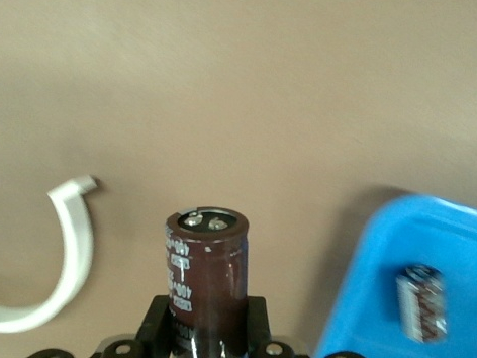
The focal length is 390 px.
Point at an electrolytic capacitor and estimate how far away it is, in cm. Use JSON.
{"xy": [204, 291], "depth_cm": 13.3}
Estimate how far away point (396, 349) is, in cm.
30.6
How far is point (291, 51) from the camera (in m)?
0.28
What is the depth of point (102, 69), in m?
0.30
